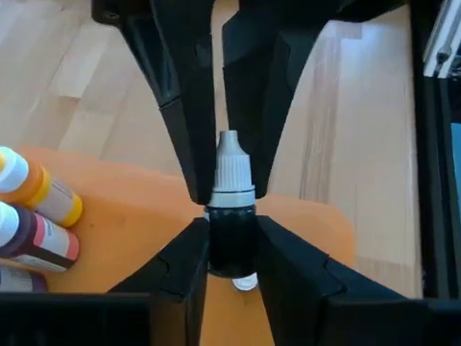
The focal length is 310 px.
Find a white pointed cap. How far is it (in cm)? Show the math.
Position in the image: (233, 187)
Edges: (231, 131), (231, 207)
Size in pixels = 207 - 131 = 76 px
Actual size ≈ 2.6 cm
Distance from the camera = focal length * actual size / size in pixels = 310 * 2.6 / 76 = 10.6 cm
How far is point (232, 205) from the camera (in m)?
0.102
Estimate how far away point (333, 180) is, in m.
0.271
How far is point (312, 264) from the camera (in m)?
0.069
